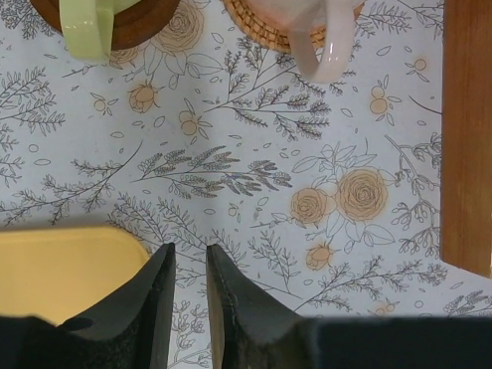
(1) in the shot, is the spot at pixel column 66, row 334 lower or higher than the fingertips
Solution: lower
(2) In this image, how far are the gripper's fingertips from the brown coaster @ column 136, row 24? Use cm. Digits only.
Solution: 17.8
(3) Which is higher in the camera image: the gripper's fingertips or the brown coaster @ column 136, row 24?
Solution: the brown coaster @ column 136, row 24
